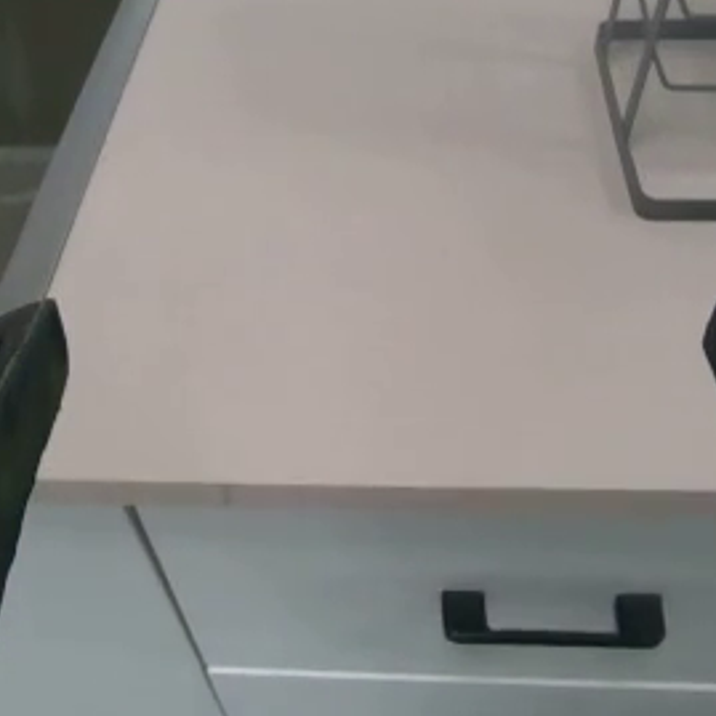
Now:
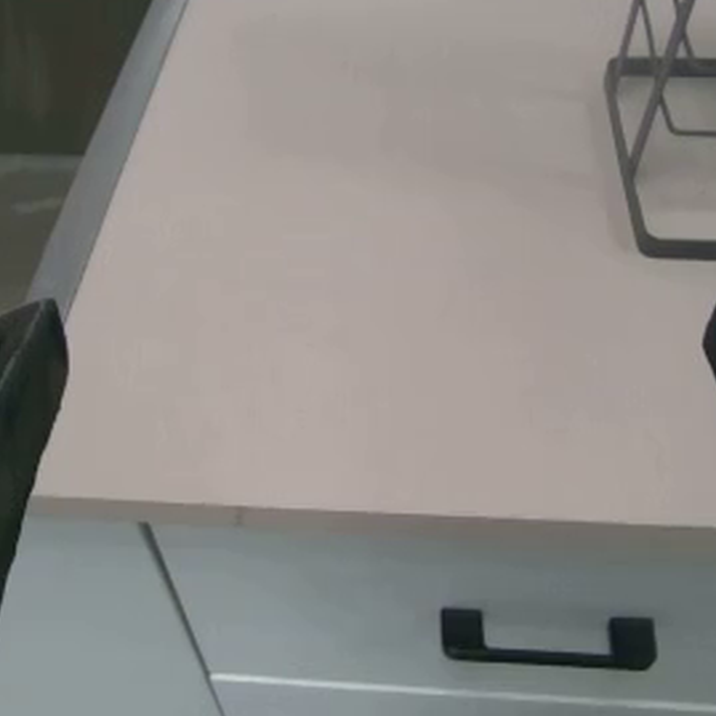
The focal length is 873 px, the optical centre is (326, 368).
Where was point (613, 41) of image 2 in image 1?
[603, 3]
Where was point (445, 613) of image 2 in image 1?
[446, 595]
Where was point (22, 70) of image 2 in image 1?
[2, 59]
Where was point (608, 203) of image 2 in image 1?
[602, 166]
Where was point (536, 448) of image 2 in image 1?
[534, 414]
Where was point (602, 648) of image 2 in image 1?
[609, 626]
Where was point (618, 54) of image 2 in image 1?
[608, 17]
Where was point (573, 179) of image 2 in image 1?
[565, 143]
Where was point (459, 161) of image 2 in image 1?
[447, 128]
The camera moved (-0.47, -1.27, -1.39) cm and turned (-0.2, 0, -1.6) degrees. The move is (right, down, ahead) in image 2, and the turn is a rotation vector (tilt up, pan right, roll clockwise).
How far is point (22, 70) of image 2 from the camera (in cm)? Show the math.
In image 1: (2, 59)
Lens distortion: small
Corrected for the turn = (2, 59) rotated by (0.2, 0, 1.6) degrees = (10, 47)
Disparity in y = 47 - 70 = -23 px
Pixels from centre = 47 - 368 = -321 px
Depth = (focal length * move down - pixels from centre * move ahead) / disparity = (873 * (-1.27) - (-321) * (-1.39)) / (-23) = (-1108.71 - 446.19) / (-23) = -1554.9 / (-23) = 67.6 cm
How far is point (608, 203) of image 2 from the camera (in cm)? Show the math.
In image 1: (602, 166)
Lens distortion: small
Corrected for the turn = (602, 166) rotated by (0.2, 0, 1.6) degrees = (608, 171)
Disparity in y = 171 - 203 = -32 px
Pixels from centre = 171 - 368 = -197 px
Depth = (focal length * move down - pixels from centre * move ahead) / disparity = (873 * (-1.27) - (-197) * (-1.39)) / (-32) = (-1108.71 - 273.83) / (-32) = -1382.54 / (-32) = 43.2 cm
